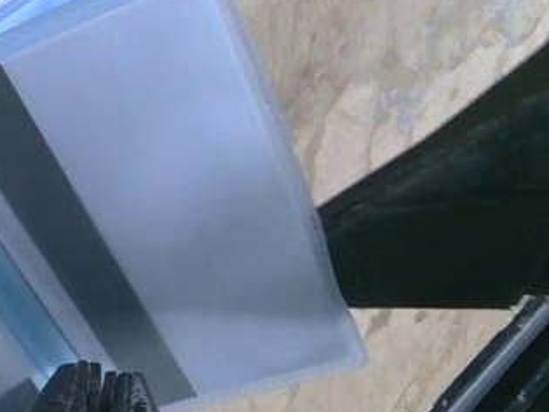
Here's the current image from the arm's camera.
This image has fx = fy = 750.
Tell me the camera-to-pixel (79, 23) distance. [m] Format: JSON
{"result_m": 0.118}
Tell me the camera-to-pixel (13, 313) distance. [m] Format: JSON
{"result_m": 0.142}
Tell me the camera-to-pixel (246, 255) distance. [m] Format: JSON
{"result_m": 0.143}
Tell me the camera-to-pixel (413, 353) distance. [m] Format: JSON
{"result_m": 0.273}
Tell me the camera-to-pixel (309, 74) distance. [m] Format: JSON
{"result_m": 0.208}
